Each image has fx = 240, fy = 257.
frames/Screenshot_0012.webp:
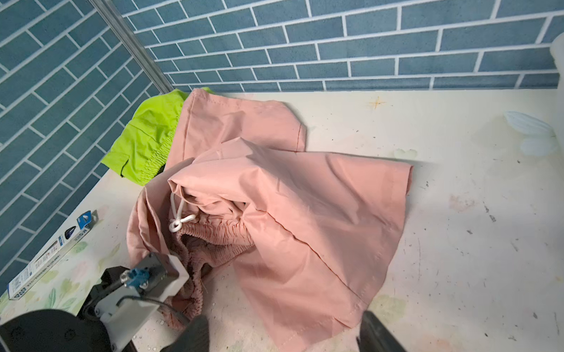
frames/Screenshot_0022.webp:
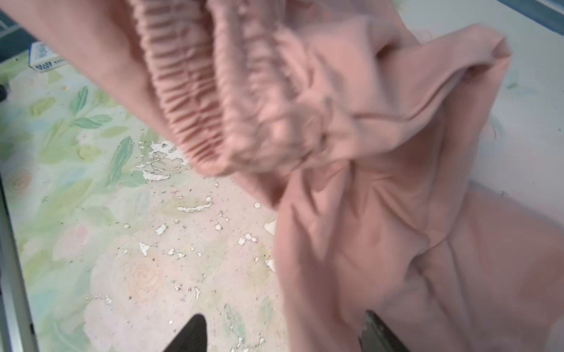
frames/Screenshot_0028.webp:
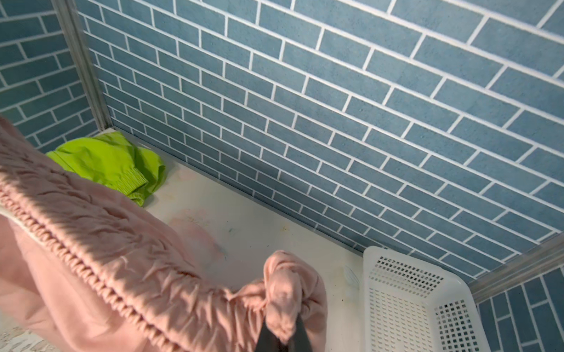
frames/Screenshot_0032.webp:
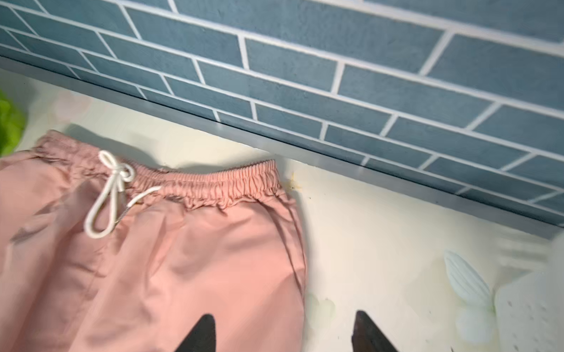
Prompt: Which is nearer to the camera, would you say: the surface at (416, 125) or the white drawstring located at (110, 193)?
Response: the surface at (416, 125)

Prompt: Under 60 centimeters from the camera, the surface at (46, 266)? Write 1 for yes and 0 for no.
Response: 1

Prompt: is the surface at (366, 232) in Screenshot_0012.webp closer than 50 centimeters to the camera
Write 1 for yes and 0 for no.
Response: 1

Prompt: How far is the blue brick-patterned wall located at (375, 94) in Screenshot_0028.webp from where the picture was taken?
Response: 45.8 centimeters

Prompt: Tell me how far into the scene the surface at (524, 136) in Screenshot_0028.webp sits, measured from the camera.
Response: 41.1 centimeters

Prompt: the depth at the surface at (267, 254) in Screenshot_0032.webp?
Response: 26.7 centimeters

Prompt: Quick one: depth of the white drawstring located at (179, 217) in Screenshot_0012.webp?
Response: 32.7 centimeters

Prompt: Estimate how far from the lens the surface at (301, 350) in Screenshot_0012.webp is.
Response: 27.5 centimeters

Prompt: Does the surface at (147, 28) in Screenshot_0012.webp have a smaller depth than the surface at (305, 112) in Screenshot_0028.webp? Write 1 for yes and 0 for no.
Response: 0

